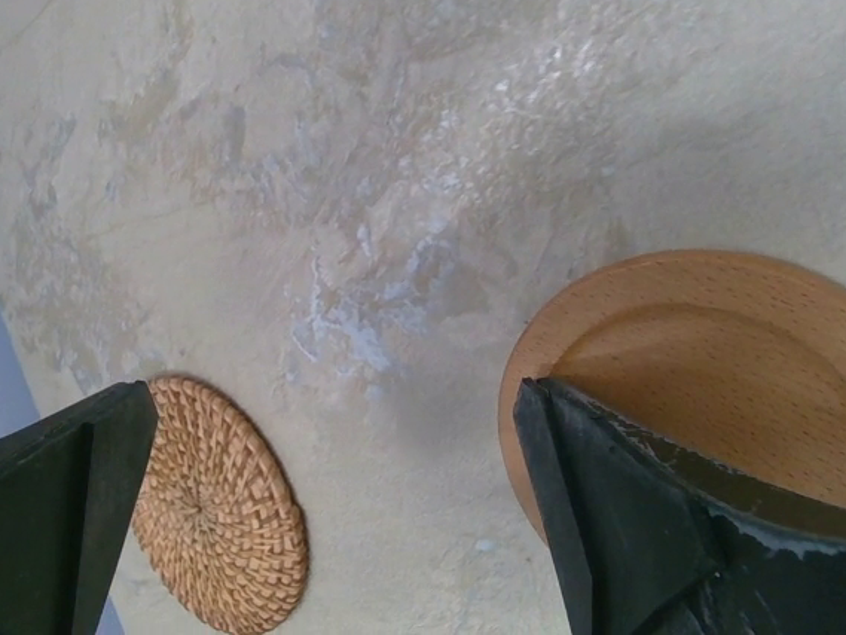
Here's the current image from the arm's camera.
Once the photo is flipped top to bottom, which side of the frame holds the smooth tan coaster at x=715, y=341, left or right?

Right

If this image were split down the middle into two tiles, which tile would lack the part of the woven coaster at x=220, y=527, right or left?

Right

